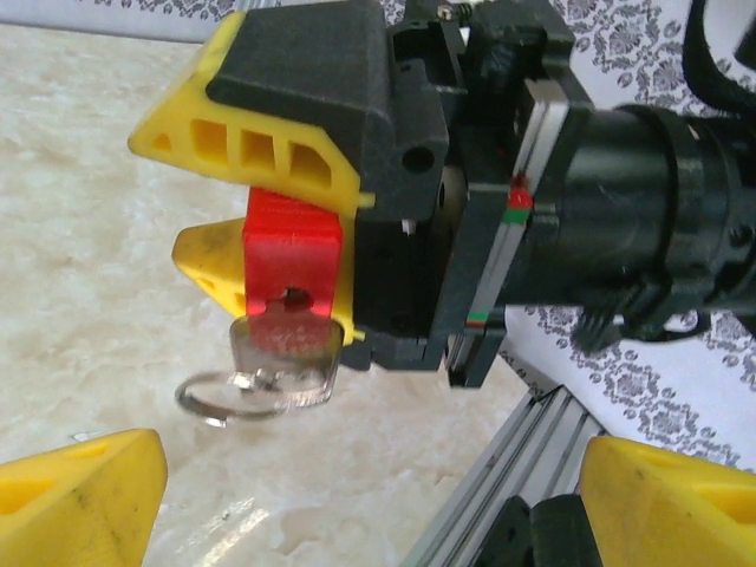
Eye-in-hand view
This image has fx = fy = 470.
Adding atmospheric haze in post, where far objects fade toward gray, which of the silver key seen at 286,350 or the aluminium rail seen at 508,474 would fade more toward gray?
the aluminium rail
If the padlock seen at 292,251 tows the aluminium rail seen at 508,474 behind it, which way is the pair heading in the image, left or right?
left
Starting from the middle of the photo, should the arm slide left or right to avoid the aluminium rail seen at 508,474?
left
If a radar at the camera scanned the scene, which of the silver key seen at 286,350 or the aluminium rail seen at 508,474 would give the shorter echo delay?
the silver key
